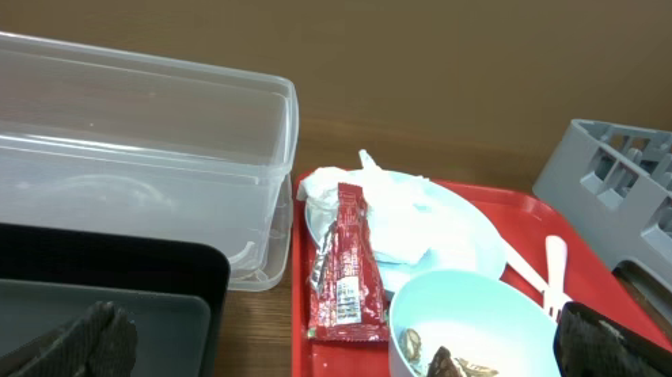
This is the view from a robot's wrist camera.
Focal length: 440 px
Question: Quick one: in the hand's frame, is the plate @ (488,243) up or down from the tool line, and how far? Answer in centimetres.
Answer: down by 17.2

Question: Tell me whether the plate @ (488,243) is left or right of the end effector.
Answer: right

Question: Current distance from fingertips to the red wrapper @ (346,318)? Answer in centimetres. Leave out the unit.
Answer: 21.1

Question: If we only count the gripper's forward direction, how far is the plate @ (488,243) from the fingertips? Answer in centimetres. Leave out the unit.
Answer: 27.1

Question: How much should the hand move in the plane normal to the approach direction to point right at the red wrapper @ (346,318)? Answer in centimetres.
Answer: right by 0.1 and down by 14.8

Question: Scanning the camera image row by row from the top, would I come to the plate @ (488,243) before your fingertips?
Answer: yes

